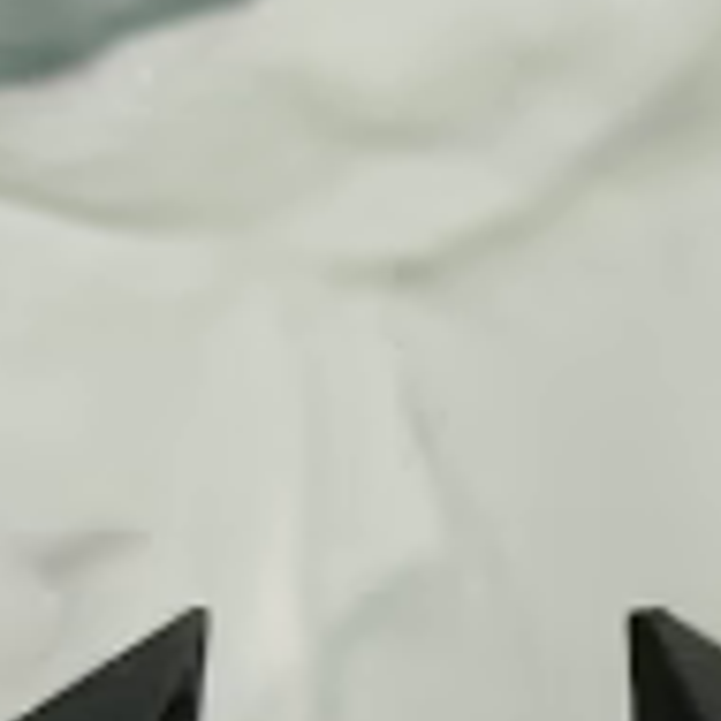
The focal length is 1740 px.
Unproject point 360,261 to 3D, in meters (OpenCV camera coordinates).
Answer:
(0.000, -0.024, 0.417)

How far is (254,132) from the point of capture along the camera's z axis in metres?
0.441

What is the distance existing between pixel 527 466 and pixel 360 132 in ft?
0.300

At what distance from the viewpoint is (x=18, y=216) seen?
0.462 m

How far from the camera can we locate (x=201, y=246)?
44.1cm

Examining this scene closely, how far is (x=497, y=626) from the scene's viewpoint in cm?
39.1

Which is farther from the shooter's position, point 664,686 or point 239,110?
point 239,110

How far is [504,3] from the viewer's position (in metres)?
0.376

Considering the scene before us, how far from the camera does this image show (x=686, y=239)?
0.355 metres

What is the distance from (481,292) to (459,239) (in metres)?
0.013

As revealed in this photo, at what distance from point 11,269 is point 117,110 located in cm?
5.2

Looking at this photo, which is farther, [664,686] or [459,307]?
[459,307]

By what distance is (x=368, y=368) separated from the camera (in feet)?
1.354

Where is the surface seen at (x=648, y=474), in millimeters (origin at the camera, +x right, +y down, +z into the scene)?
(61, 24, 370)

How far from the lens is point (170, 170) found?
452 millimetres

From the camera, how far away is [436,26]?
15.52 inches

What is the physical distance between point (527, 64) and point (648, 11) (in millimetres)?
37

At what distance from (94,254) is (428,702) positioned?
14.6cm

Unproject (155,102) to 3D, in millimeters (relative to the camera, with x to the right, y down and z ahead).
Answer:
(-54, -69, 462)

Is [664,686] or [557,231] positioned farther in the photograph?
[557,231]

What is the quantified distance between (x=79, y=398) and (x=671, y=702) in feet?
0.967
